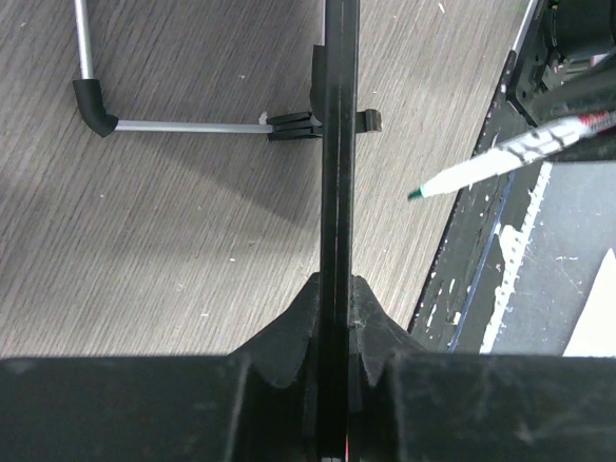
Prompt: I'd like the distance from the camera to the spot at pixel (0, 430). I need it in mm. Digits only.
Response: 33

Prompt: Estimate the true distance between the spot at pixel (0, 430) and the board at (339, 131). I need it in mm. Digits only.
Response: 62

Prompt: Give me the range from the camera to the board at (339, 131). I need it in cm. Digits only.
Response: 7.9

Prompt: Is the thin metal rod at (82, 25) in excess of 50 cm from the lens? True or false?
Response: False

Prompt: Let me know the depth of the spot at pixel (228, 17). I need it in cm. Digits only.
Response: 24.9

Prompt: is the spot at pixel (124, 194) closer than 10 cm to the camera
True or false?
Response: False

